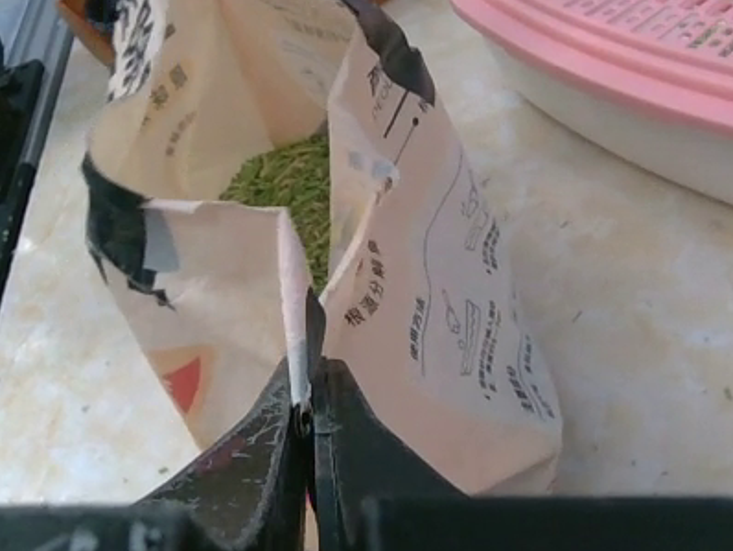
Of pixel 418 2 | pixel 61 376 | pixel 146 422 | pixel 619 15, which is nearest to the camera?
pixel 619 15

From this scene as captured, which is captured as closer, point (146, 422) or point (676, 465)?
point (676, 465)

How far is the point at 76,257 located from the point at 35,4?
440mm

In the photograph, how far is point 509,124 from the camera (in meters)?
0.442

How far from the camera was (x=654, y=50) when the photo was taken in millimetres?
309

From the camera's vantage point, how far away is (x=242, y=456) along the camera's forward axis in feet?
0.306

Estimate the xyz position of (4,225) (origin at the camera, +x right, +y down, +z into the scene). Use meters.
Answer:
(-0.280, -0.038, 0.543)

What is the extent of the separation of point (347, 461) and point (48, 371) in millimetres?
395

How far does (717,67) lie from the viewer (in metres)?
0.292

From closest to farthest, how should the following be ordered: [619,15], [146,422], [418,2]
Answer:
[619,15] < [146,422] < [418,2]

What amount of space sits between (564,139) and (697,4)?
10.6cm

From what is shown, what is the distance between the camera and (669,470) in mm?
294

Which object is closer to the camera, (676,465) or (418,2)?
(676,465)

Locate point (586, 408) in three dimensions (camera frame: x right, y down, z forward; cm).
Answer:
(9.6, 5.8, 32.0)

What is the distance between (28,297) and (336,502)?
1.528 ft

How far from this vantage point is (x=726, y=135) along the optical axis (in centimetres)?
29.1

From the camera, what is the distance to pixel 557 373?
13.15 inches

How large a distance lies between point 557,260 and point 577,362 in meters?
0.060

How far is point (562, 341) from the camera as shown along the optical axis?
0.343 meters

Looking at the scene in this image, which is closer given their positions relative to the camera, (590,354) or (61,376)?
(590,354)

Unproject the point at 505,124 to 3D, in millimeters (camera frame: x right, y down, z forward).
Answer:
(84, -92, 442)

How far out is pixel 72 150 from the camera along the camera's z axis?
1.907 ft

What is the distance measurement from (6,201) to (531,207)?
411 millimetres
